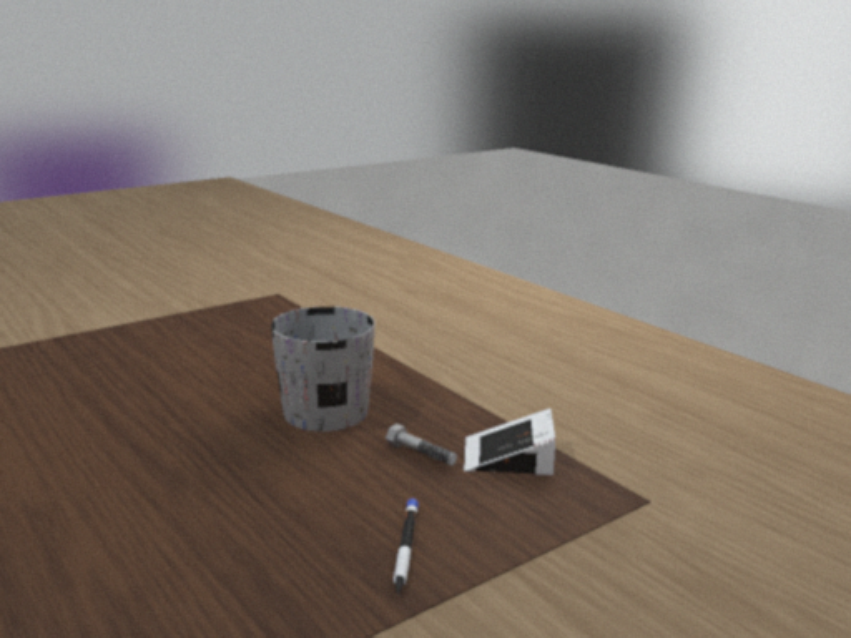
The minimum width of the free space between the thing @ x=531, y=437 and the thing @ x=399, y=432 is 0.009 meters.
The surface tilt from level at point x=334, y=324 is 86 deg.
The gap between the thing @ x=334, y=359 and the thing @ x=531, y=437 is 0.092 meters.
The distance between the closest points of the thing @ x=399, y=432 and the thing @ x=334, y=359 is 0.043 meters.
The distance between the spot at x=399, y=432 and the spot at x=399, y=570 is 0.172 meters.
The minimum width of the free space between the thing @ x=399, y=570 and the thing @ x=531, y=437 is 0.063 meters.
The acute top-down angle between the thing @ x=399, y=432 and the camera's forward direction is 50 deg.
